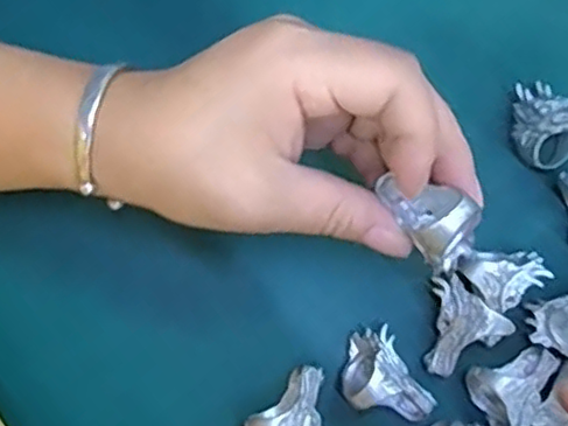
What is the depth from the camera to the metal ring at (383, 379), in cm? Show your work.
Edge pixels: (356, 331), (414, 422)
Actual size across the view ≈ 4.2 cm
Size in pixels = √((414 − 356)² + (422 − 331)²) = 108 px
Focal length ≈ 730 px
Distance = focal length × actual size / size in pixels = 730 × 4.2 / 108 = 28.4 cm
